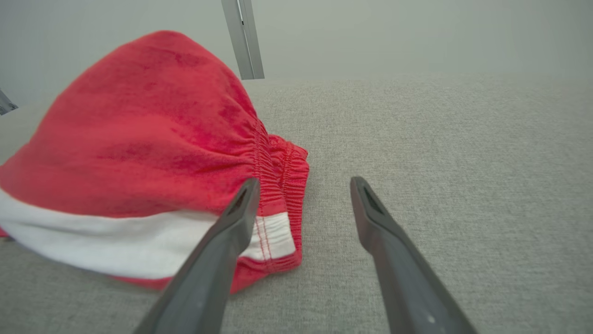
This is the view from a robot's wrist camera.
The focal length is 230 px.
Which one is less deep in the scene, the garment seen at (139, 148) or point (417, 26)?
garment seen at (139, 148)

